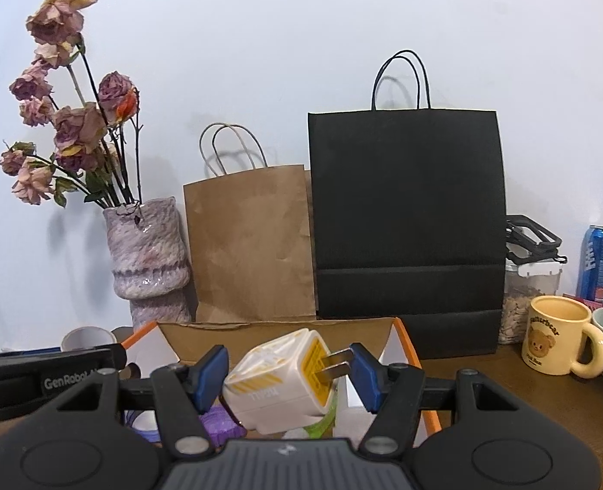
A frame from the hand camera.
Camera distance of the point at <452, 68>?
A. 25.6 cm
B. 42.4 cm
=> B
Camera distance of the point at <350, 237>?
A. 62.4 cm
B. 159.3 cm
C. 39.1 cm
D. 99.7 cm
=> C
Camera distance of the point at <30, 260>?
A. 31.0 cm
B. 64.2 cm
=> B
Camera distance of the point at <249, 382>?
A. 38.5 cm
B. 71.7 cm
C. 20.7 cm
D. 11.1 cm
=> D
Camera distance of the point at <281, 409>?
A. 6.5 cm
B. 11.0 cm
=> B
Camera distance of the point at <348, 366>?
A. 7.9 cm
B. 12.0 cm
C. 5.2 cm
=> B
